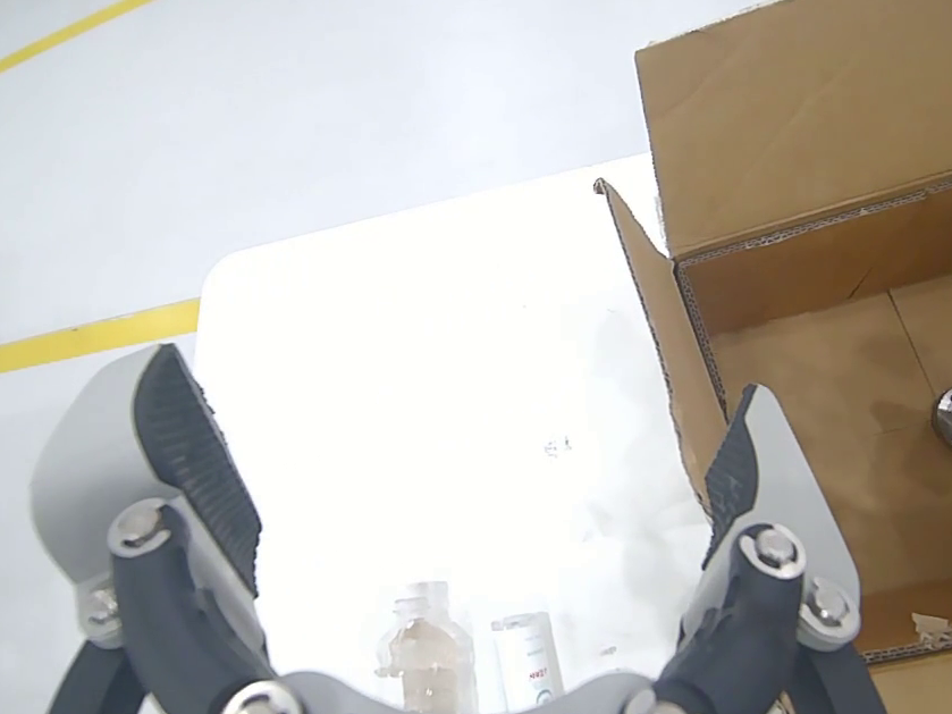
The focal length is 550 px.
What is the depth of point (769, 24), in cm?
26.0
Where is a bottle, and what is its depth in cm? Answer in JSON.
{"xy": [431, 649], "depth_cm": 46.3}
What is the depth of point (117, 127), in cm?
179.5
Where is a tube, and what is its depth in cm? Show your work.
Position in the image: (528, 656)
Endpoints: (497, 666), (556, 655)
Size in the image = sqrt((556 - 497)^2 + (666 - 655)^2) = 60 px
Actual size ≈ 4.7 cm
Depth = focal length * actual size / size in the image = 550 * 4.7 / 60 = 43.1 cm
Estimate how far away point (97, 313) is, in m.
1.56
